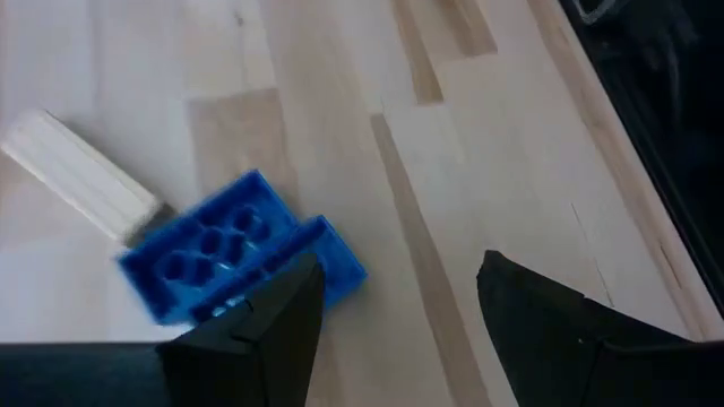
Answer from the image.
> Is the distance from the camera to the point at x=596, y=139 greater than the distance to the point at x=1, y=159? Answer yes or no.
Yes
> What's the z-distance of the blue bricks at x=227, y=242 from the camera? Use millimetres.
145
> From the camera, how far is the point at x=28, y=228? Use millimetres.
159
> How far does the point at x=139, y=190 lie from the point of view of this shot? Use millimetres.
155
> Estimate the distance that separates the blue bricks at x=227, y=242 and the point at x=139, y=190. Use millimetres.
48
